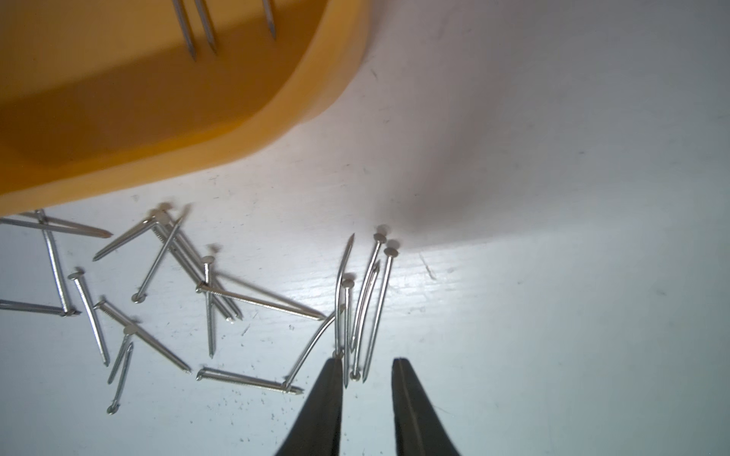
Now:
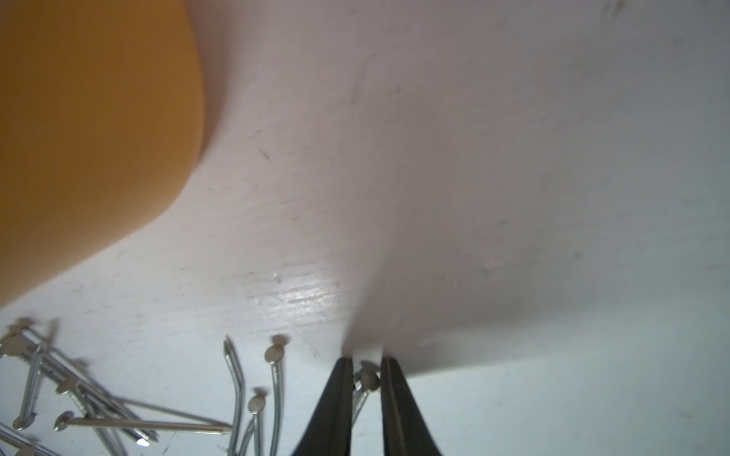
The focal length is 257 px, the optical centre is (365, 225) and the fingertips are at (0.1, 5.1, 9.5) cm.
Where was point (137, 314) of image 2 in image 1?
[253, 199]
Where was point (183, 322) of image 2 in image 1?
[288, 206]
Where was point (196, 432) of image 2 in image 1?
[275, 311]
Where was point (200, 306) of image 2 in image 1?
[305, 194]
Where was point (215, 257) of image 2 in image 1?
[325, 152]
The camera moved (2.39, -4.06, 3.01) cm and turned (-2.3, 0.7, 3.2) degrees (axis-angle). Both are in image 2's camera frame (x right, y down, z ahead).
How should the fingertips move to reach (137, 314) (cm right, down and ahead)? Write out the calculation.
Match in image 1: (253, 199)
Lens distortion: small
Without the rotation = (253, 199) rotated by (2.3, -0.7, -3.2) degrees = (247, 195)
Disparity in y = 195 - 314 = -119 px
Pixels from centre = 195 - 225 = -30 px
Depth = (focal length · move down - pixels from centre · move ahead) / disparity = (257 · (-4.06) - (-30) · 3.01) / (-119) = (-1043.42 - (-90.3)) / (-119) = -953.12 / (-119) = 8.0 cm
Right of the camera ≈ -7.1 cm
Down from the camera ≈ 2.6 cm
From the fingertips = (right, down, depth) - fingertips = (-7.1, 2.6, 8.0) - (0.1, 5.1, 9.5) = (-7.2, -2.5, -1.5) cm
Between the fingers? no
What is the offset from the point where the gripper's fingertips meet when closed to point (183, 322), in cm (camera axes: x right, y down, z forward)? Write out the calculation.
Match in image 1: (288, 206)
Lens distortion: small
Without the rotation = (288, 206) rotated by (2.3, -0.7, -3.2) degrees = (283, 200)
Disparity in y = 200 - 322 = -122 px
Pixels from centre = 200 - 225 = -25 px
Depth = (focal length · move down - pixels from centre · move ahead) / disparity = (257 · (-4.06) - (-25) · 3.01) / (-122) = (-1043.42 - (-75.25)) / (-122) = -968.17 / (-122) = 7.9 cm
Right of the camera ≈ -5.6 cm
Down from the camera ≈ 2.8 cm
From the fingertips = (right, down, depth) - fingertips = (-5.6, 2.8, 7.9) - (0.1, 5.1, 9.5) = (-5.7, -2.3, -1.6) cm
Between the fingers? no
